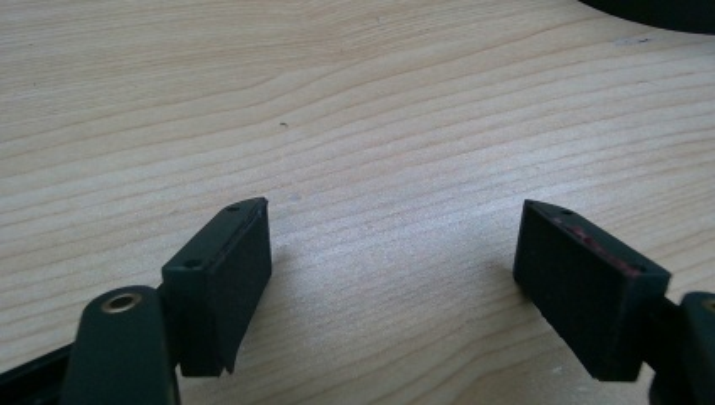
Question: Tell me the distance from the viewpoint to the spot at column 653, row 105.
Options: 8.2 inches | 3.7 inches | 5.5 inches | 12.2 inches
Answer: 5.5 inches

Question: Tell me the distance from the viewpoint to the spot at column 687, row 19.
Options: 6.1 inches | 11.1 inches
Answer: 6.1 inches

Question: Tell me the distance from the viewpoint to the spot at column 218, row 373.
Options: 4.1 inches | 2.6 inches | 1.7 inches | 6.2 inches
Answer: 2.6 inches

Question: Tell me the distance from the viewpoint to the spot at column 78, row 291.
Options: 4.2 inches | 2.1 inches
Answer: 4.2 inches

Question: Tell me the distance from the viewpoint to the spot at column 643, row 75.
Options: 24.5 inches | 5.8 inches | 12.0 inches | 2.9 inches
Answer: 5.8 inches

